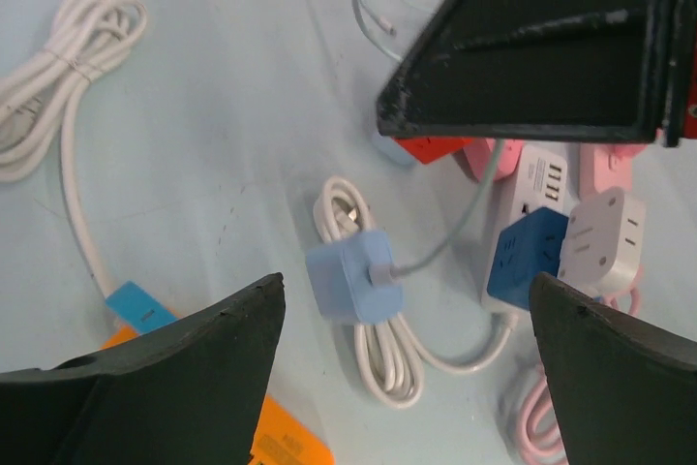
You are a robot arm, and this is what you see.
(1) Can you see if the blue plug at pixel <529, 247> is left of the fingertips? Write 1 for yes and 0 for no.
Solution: 0
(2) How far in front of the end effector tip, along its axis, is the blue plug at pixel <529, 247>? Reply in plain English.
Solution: The remaining forward travel before the fingers are even with the blue plug at pixel <529, 247> is 9.6 cm.
